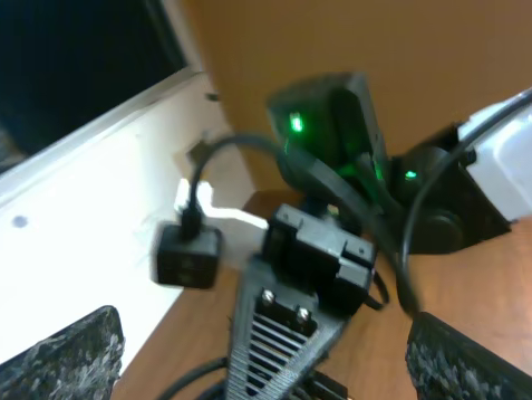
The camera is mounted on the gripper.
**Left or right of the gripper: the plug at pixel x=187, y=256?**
In the photo, the plug at pixel x=187, y=256 is found to the left of the gripper.

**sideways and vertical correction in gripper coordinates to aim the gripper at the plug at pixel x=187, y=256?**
The in-plane displacement from the gripper axis to the plug at pixel x=187, y=256 amounts to 50 mm to the left and 55 mm down.

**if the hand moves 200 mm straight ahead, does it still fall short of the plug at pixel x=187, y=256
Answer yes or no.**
no

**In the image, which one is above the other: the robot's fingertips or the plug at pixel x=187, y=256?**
In the image, the plug at pixel x=187, y=256 is above the robot's fingertips.

